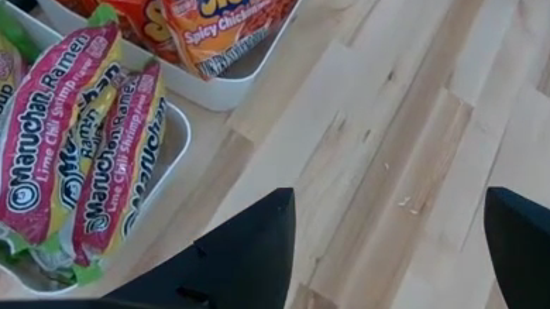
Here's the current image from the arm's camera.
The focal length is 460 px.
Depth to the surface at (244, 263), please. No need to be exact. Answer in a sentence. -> The z-distance from the camera to the surface at (244, 263) is 73mm.
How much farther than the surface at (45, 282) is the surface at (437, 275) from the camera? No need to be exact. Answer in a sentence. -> The depth offset of the surface at (437, 275) relative to the surface at (45, 282) is 126mm.
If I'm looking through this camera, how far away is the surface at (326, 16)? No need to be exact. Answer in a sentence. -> The surface at (326, 16) is at a depth of 492mm.
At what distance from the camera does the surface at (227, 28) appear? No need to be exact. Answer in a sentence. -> The picture puts the surface at (227, 28) at a depth of 348mm.
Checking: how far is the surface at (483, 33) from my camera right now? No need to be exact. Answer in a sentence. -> The range from the camera to the surface at (483, 33) is 534mm.
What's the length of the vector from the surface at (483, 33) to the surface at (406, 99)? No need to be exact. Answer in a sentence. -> The distance separating the surface at (483, 33) and the surface at (406, 99) is roughly 159mm.
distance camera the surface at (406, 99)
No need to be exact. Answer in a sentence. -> The surface at (406, 99) has a depth from the camera of 479mm.
